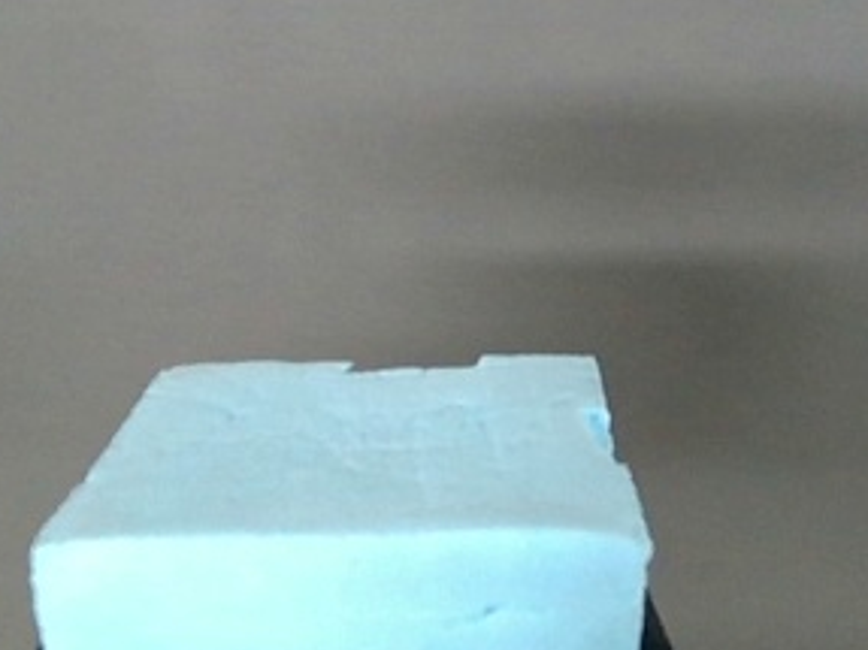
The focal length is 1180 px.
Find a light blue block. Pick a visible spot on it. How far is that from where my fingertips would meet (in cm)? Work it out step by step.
Where the fingertips would meet: at (374, 646), depth ≈ 16.4 cm
Light blue block: at (340, 597), depth ≈ 10.9 cm
Ahead = object depth − fingertip depth = 10.9 − 16.4 = -5.5 cm
Right of the fingertips ≈ 0.0 cm
Down from the fingertips ≈ -2.6 cm
Total distance = √(ahead² + right² + down²) = √((-5.5)² + 0.0² + (-2.6)²) = 6.1 cm
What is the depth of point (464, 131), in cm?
37.0
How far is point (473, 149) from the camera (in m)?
0.371
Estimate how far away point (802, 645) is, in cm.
40.8
